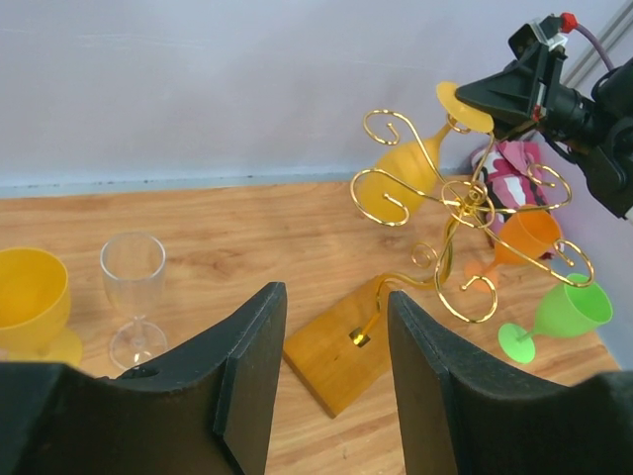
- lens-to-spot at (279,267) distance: 27 inches
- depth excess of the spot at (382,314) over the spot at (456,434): 23 inches
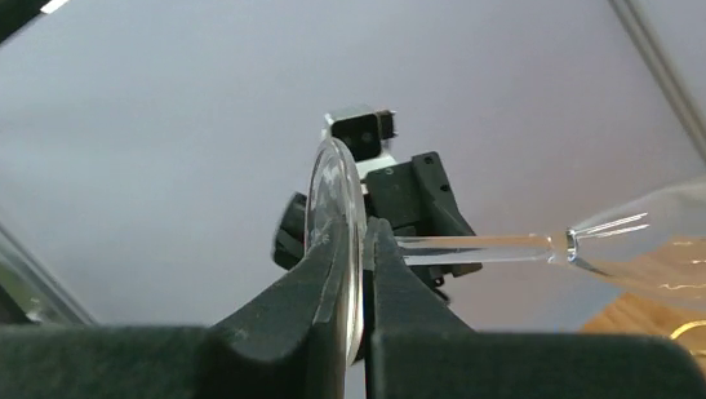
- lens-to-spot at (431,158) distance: 18 inches
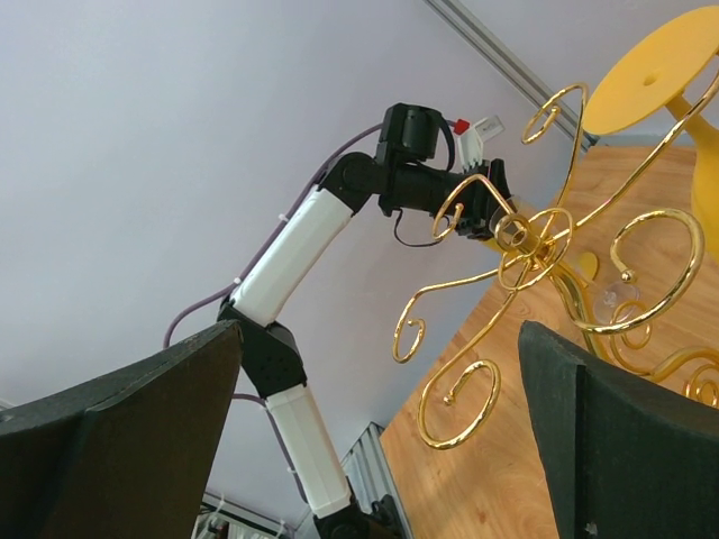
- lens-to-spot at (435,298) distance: 38 inches
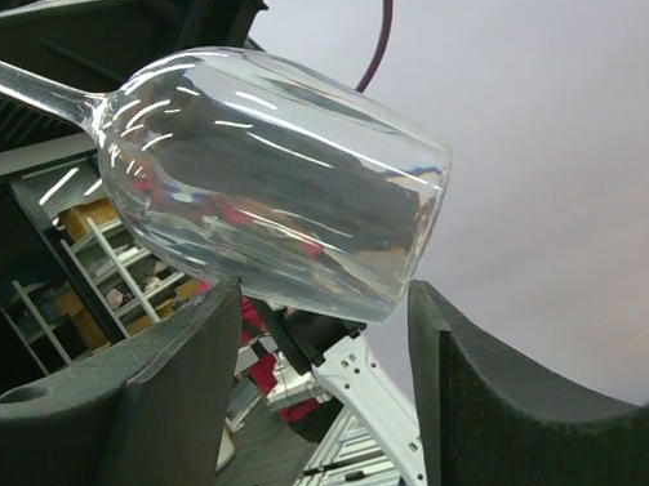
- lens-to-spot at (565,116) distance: 25 inches
